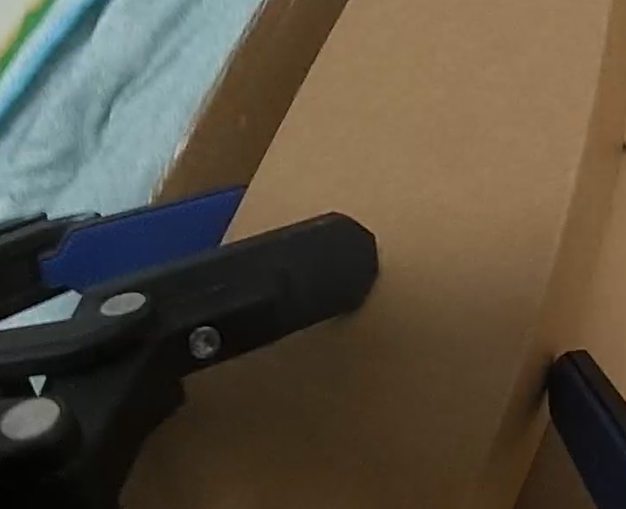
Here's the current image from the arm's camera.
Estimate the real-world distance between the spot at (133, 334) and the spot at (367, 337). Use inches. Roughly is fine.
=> 2
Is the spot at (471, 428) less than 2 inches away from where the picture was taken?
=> No.
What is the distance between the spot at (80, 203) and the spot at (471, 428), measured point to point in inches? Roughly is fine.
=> 10
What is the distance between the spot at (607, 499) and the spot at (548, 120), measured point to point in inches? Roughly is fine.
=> 3
